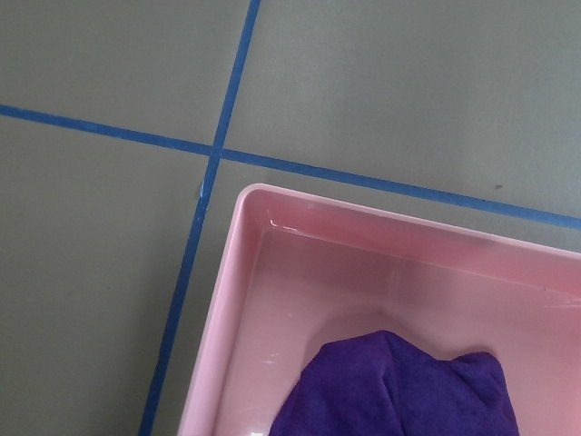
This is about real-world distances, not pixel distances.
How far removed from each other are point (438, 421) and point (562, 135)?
28.2 cm

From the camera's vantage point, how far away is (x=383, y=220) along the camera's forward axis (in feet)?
0.923

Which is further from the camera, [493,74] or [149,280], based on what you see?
[493,74]

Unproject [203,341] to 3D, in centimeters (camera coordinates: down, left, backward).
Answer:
(7.7, 5.4, -25.7)

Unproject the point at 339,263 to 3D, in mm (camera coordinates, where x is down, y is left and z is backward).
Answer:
(41, -41, -365)

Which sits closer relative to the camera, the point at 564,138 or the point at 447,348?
the point at 447,348

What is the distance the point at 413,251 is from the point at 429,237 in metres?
0.047

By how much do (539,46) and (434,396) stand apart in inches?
13.54

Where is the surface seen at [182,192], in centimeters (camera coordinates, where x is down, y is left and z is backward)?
(-2.2, 10.0, -38.2)

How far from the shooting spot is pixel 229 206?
0.379 metres

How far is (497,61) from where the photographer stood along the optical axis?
407mm

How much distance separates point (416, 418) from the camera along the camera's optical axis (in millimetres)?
319

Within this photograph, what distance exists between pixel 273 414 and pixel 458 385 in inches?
5.82

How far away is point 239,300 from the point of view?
332 millimetres

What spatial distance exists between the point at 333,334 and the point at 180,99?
10.17 inches

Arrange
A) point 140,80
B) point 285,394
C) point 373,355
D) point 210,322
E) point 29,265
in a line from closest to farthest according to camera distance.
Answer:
point 210,322 < point 373,355 < point 285,394 < point 29,265 < point 140,80

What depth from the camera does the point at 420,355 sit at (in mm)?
330

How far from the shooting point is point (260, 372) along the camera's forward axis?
348 mm

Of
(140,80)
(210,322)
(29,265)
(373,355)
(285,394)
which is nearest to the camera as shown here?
(210,322)

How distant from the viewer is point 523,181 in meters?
0.383

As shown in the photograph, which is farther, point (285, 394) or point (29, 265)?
point (29, 265)

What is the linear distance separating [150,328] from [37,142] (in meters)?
0.205

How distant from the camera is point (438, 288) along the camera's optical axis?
36.1cm
